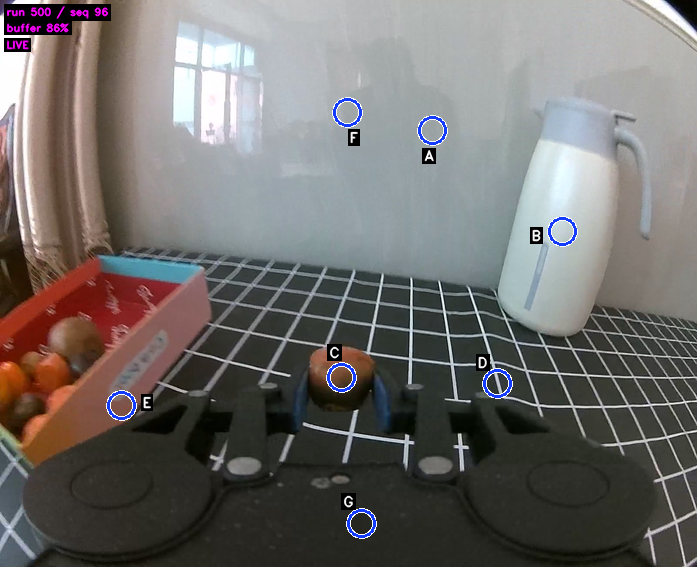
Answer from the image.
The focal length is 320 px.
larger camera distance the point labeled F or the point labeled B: the point labeled F
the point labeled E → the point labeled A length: 17 inches
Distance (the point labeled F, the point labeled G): 17 inches
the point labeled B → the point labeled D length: 7 inches
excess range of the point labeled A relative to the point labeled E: 7 inches
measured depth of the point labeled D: 10 inches
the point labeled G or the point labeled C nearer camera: the point labeled G
